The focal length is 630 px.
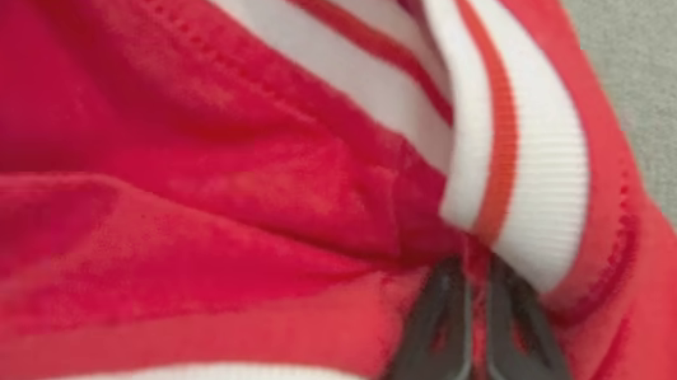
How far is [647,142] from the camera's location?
14.7 centimetres

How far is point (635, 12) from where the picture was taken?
176 mm

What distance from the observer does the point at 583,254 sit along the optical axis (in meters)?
0.09

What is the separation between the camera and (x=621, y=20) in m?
0.17

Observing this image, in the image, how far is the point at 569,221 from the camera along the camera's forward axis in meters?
0.09

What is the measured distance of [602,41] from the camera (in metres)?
0.16
